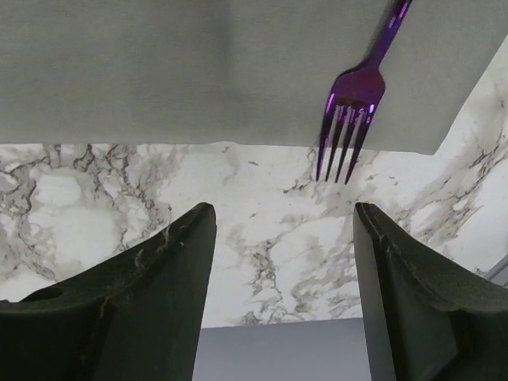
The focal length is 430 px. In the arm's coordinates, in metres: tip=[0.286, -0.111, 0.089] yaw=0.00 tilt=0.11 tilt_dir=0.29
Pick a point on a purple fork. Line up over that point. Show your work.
Purple fork: at (358, 87)
Where the gripper would land: (274, 90)
Error right in the picture ~ 0.037 m
Error up in the picture ~ 0.000 m
Picture right, in the arm's axes = (cos(yaw), sin(yaw)) = (cos(0.00), sin(0.00)) = (1.000, 0.000)
Picture up, in the arm's axes = (-sin(yaw), cos(yaw)) = (0.000, 1.000)
Move = error right * picture right + error up * picture up = 0.037 * (1.000, 0.000) + 0.000 * (0.000, 1.000) = (0.037, 0.000) m
New position = tip + move = (0.286, -0.111) + (0.037, 0.000) = (0.323, -0.111) m
Distance to move = sqrt(0.037**2 + 0.000**2) = 0.037 m
Lined up already (within 0.02 m)? 0.037 >= 0.02, so no
